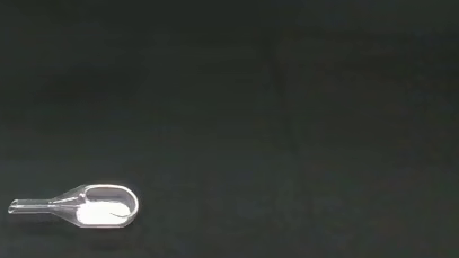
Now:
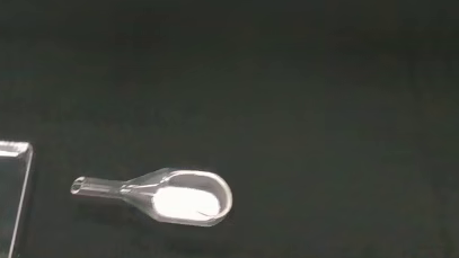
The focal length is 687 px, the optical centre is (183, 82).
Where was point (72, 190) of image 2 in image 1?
[9, 211]
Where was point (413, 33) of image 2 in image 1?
[282, 74]
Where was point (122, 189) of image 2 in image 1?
[49, 205]
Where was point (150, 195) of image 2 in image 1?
[73, 208]
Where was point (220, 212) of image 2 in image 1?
[130, 215]
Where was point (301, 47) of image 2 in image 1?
[194, 91]
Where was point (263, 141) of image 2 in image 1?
[165, 162]
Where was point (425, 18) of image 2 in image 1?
[292, 62]
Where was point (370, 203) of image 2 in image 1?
[251, 199]
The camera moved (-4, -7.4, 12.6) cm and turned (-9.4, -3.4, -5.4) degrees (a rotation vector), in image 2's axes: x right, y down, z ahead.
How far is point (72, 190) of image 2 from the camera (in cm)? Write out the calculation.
Match in image 1: (9, 211)
Lens distortion: small
Corrected for the turn = (9, 211) rotated by (9.4, 3.4, 5.4) degrees = (48, 82)
Disparity in y = 82 - 190 = -108 px
Pixels from centre = 82 - 82 = 0 px
Depth = (focal length * move down - pixels from centre * move ahead) / disparity = (687 * (-7.4) - 0 * 12.6) / (-108) = (-5083.8 - 0) / (-108) = -5083.8 / (-108) = 47.1 cm
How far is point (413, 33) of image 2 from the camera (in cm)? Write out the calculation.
Match in image 1: (282, 74)
Lens distortion: small
Corrected for the turn = (282, 74) rotated by (9.4, 3.4, 5.4) degrees = (332, -29)
Disparity in x = 332 - 413 = -81 px
Pixels from centre = 332 - 183 = 149 px
Depth = (focal length * move right - pixels from centre * move ahead) / disparity = (687 * (-4) - 149 * 12.6) / (-81) = (-2748 - 1877.4) / (-81) = -4625.4 / (-81) = 57.1 cm
